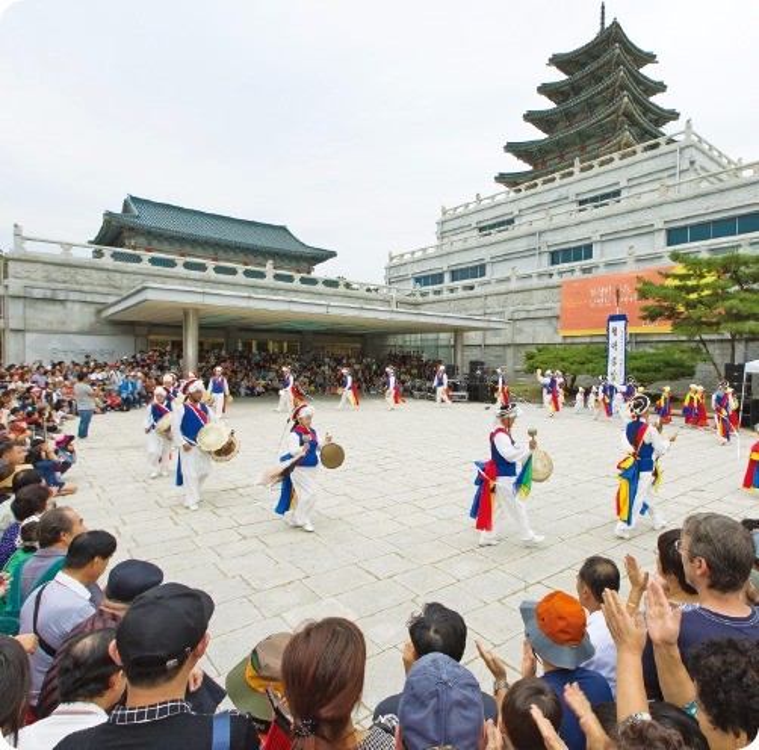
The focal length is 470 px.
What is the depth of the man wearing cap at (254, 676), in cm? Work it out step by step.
Edges: (277, 632), (263, 733)
Real span ≈ 36.7 cm
Apparent span = √((277 − 263)² + (733 − 632)²) = 102 px
Distance = focal length × real span / apparent span = 470 × 36.7 / 102 = 169.1 cm
